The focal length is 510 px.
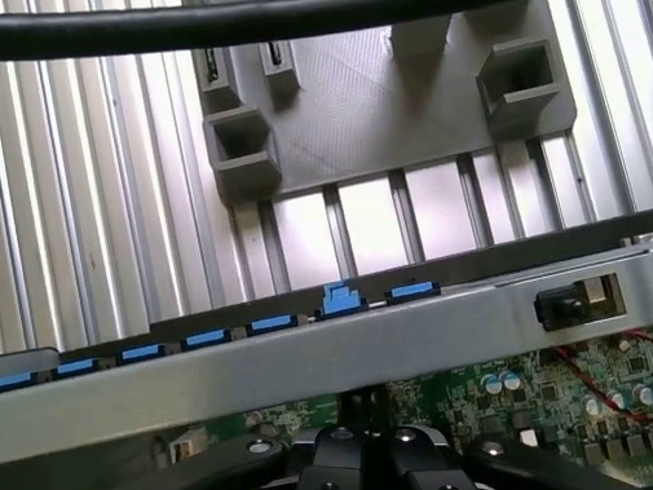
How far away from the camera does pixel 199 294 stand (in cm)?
30.0

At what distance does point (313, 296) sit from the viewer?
27.9cm

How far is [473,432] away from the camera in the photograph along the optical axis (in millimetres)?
258

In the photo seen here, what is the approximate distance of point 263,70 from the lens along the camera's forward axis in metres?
0.303

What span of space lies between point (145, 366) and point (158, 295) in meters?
0.187

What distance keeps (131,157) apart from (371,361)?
0.818 ft

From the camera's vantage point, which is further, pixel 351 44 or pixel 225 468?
pixel 351 44

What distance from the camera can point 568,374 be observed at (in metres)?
0.257

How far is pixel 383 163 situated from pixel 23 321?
23.9cm

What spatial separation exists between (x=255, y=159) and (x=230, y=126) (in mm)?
25

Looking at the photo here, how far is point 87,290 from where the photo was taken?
0.307 meters

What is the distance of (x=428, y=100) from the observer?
0.966ft

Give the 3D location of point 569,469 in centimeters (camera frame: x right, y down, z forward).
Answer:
(4.7, 4.4, 9.7)

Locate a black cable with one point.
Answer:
[298,10]

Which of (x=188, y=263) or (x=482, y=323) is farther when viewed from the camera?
(x=188, y=263)

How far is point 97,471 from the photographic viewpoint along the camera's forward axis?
8.01 inches

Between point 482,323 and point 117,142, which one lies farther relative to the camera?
point 117,142

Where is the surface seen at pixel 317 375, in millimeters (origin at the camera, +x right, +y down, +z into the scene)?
(-2, 31, 120)
